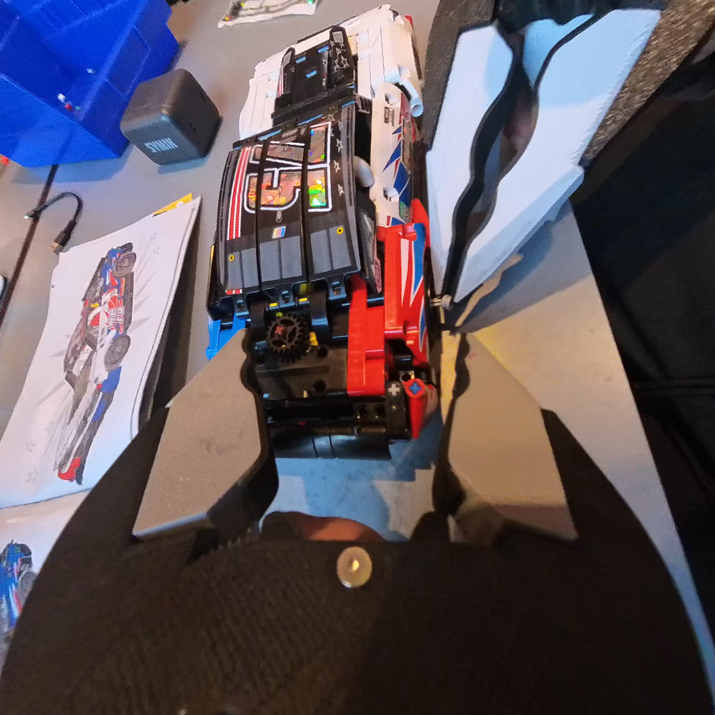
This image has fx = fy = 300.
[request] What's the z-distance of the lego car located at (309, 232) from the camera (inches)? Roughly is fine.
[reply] 5 in
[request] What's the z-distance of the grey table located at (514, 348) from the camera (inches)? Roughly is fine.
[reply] 6 in
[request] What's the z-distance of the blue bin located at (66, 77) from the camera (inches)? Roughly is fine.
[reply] 20 in
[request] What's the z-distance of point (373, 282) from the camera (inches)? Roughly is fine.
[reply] 5 in
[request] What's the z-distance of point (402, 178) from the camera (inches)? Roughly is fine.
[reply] 6 in
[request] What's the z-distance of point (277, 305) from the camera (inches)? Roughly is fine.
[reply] 6 in
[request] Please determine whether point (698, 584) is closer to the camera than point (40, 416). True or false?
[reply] True
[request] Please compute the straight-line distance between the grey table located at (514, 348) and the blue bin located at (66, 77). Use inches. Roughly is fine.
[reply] 32 in
